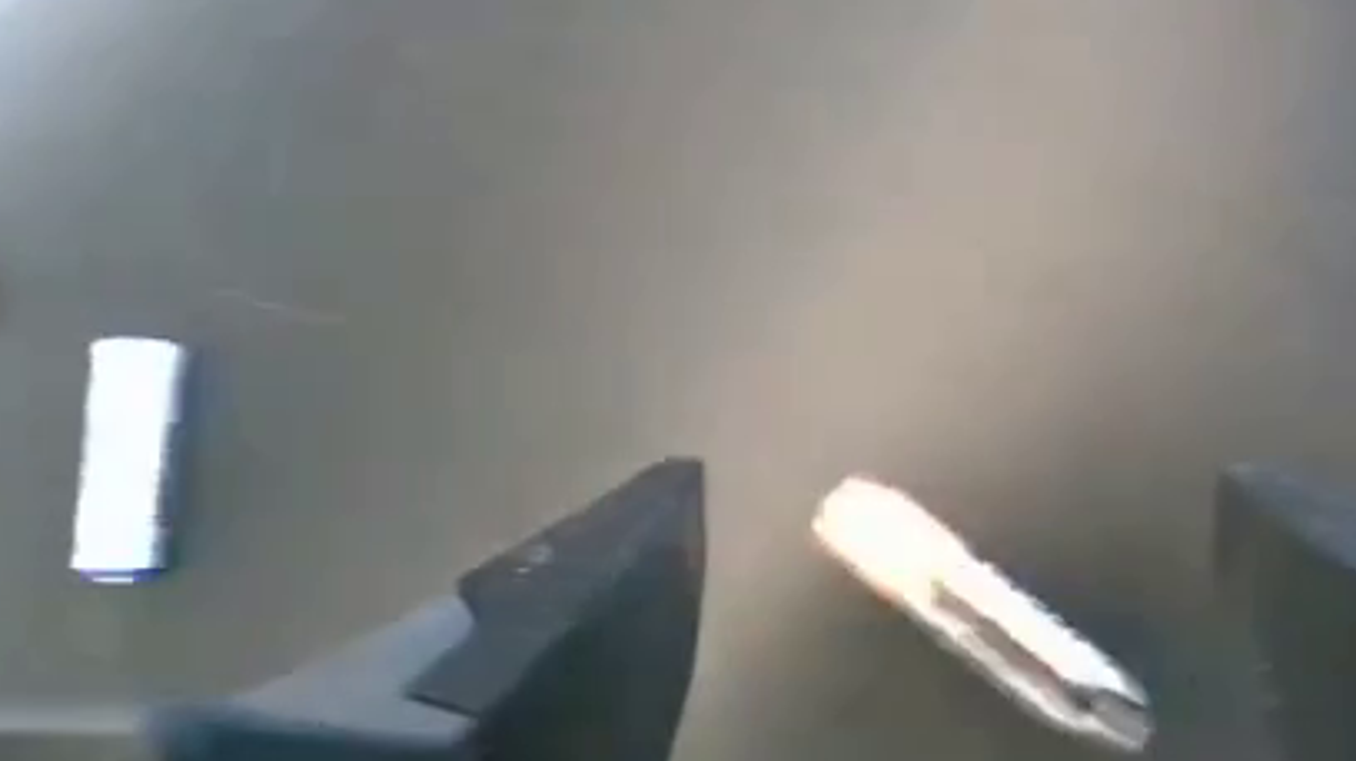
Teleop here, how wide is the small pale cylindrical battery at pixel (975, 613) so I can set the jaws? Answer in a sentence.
The small pale cylindrical battery at pixel (975, 613) is roughly 1.4 centimeters across.
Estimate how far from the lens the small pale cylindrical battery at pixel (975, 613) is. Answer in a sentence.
Seen from the camera, the small pale cylindrical battery at pixel (975, 613) lies at a depth of 16.9 centimeters.
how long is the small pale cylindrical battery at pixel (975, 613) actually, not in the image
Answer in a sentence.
The estimate for the length of the small pale cylindrical battery at pixel (975, 613) is 6.3 centimeters.
